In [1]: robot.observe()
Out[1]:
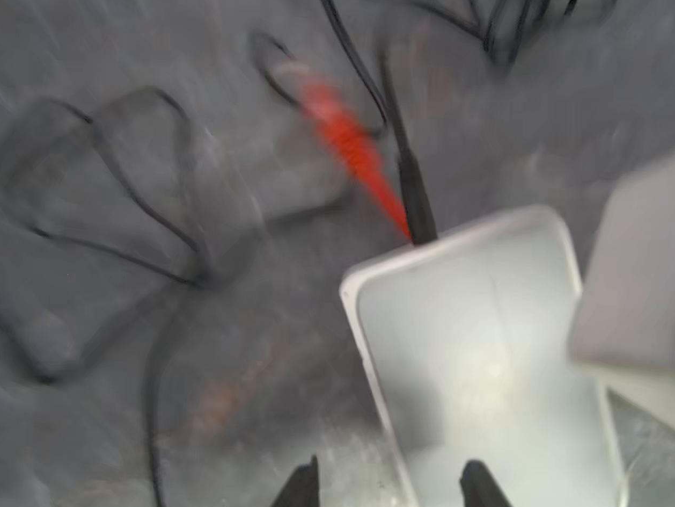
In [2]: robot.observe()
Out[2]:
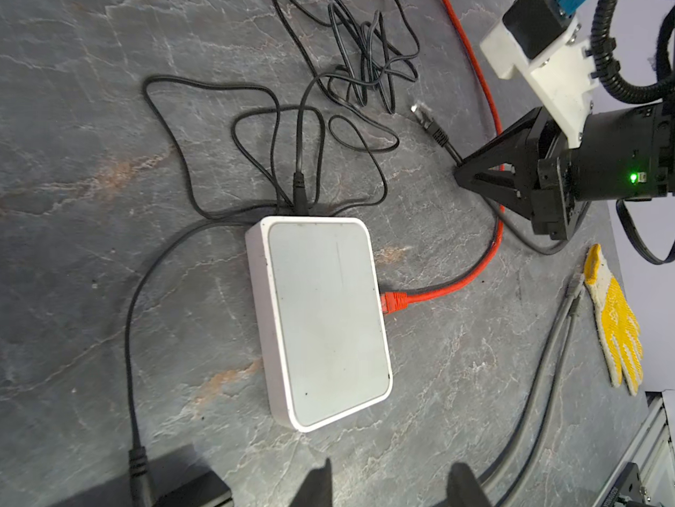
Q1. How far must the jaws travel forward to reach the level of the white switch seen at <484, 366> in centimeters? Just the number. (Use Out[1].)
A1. 2.0

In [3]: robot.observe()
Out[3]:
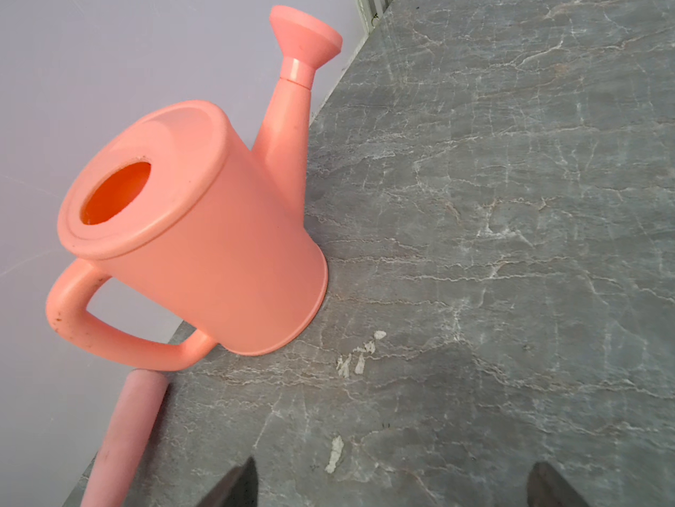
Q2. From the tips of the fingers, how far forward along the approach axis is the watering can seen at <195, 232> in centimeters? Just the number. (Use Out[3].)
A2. 9.8

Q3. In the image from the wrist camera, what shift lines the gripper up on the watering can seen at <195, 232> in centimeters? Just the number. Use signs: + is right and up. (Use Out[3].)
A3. -8.4, 3.2

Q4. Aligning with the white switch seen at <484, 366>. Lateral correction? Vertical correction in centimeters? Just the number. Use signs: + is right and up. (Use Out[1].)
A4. 3.0, 2.2

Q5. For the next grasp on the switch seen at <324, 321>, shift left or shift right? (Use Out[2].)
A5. left

